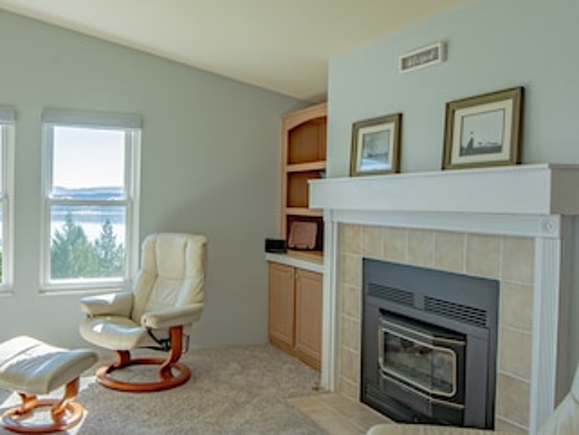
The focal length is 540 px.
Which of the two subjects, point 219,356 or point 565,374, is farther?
point 219,356

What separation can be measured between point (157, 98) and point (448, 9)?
2468mm

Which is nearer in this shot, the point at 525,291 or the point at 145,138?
the point at 525,291

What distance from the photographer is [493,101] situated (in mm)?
2742

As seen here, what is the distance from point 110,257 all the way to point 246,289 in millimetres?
1249

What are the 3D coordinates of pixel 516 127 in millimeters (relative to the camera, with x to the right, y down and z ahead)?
(1013, -411, 2627)

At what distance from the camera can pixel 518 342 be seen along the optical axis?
8.69 feet

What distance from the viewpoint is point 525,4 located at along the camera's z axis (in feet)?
8.56

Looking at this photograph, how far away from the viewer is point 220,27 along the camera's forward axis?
144 inches

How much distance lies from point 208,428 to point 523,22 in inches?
103

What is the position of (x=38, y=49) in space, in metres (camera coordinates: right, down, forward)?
(-1.99, -1.33, 4.06)

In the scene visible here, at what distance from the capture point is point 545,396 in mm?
2487

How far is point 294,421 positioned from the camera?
3281mm

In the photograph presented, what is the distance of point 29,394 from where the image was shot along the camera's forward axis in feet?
9.14

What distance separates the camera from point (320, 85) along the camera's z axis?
465 centimetres

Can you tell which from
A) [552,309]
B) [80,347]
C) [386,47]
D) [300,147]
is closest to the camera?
[552,309]

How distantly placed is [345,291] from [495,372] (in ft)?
4.00

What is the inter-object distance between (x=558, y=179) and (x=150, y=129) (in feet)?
10.4

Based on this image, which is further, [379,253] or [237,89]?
[237,89]

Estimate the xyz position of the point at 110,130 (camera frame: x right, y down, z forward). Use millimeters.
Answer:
(-1519, -732, 4420)

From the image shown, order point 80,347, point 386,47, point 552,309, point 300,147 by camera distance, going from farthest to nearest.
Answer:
point 300,147
point 80,347
point 386,47
point 552,309

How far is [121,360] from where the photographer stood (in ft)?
12.8

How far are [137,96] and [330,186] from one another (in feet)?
6.15
